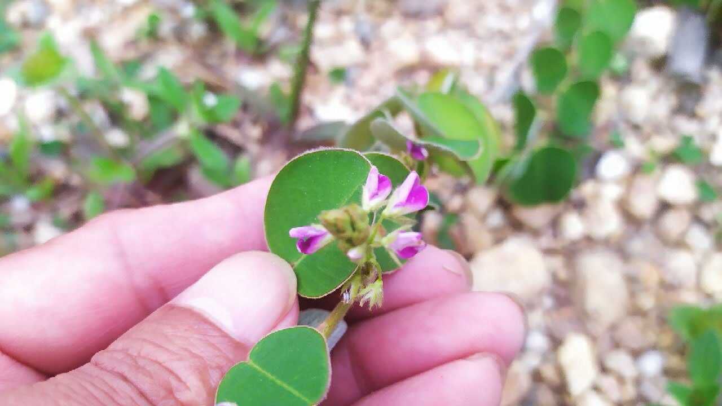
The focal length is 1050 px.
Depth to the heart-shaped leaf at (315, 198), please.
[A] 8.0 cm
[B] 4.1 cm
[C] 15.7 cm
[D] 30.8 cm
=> C
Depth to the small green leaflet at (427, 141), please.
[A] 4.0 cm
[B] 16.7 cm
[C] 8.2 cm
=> B
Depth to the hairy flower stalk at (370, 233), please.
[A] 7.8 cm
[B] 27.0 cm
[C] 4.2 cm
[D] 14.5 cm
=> D
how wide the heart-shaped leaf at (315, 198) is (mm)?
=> 19 mm
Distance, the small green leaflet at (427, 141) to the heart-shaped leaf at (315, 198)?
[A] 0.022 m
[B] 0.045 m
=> A
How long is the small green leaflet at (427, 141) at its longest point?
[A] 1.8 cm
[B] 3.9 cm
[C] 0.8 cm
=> A
